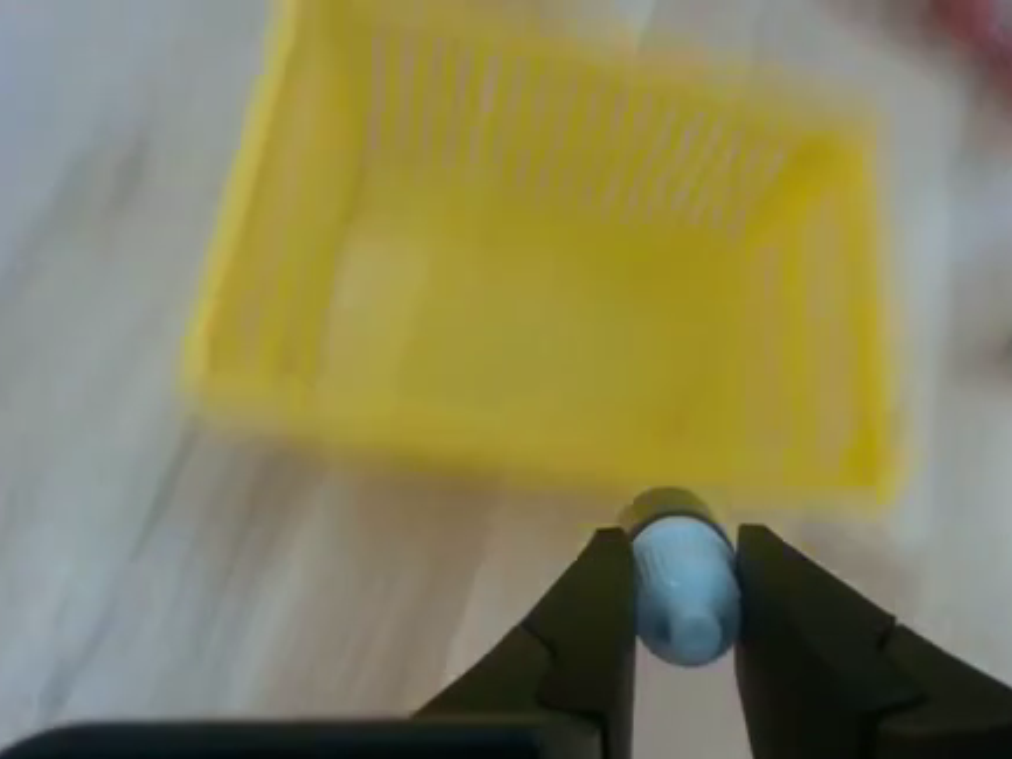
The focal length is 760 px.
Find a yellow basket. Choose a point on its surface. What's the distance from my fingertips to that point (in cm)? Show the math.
Where the fingertips would meet: pixel (689, 559), depth ≈ 11.0 cm
Yellow basket: pixel (545, 281), depth ≈ 23.5 cm
Forward = object depth - fingertip depth = 23.5 - 11.0 = 12.5 cm
Right of the fingertips ≈ -3.3 cm
Down from the fingertips ≈ -6.4 cm
Distance = √(forward² + right² + down²) = √(12.5² + (-3.3)² + (-6.4)²) = 14.4 cm
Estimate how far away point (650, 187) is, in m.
0.23
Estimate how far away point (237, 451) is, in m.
0.19
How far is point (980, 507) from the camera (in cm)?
26.4
